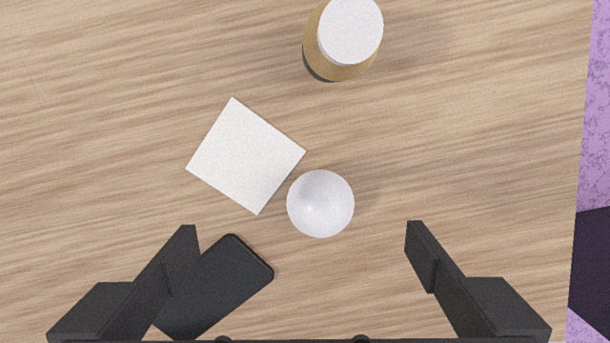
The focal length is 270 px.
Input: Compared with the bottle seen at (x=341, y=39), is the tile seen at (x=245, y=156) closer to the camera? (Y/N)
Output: N
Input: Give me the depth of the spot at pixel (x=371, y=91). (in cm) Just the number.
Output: 22.9
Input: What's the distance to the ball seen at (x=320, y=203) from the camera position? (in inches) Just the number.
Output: 7.9
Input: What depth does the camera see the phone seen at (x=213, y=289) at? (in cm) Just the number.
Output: 27.7
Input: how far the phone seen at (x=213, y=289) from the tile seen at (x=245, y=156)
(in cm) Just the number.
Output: 14.4
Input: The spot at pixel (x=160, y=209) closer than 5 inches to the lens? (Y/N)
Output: N
